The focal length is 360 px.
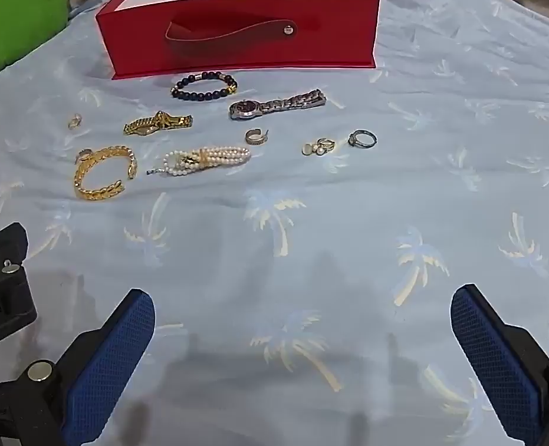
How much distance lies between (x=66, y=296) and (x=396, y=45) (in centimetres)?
45.9

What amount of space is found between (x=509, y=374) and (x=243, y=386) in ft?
0.459

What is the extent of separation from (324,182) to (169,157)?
132 millimetres

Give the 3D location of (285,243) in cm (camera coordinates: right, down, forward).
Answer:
(0.7, 1.3, 23.6)

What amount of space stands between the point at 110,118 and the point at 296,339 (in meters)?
0.291

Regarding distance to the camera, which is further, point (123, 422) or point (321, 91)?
point (321, 91)

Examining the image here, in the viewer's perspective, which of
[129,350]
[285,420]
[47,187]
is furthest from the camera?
[47,187]

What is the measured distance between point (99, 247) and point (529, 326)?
0.957 feet

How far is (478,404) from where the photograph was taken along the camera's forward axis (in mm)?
157

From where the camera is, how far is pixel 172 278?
0.734ft

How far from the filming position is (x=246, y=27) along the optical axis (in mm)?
333

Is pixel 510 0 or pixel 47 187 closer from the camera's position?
pixel 47 187

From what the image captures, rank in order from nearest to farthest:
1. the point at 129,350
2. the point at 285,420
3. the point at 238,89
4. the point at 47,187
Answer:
the point at 129,350 < the point at 285,420 < the point at 47,187 < the point at 238,89

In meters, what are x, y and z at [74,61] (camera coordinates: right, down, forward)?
(-0.302, -0.229, 0.445)

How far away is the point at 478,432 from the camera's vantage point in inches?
5.80

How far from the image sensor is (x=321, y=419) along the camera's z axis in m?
0.165

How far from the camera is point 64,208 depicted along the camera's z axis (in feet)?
0.877

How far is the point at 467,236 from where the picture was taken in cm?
22.8

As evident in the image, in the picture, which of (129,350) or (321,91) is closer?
(129,350)

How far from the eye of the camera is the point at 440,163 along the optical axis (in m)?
0.274

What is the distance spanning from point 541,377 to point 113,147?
33.3 cm

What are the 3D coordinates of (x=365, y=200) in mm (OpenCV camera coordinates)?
(64, -16, 254)

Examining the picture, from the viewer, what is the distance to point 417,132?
30.2 cm
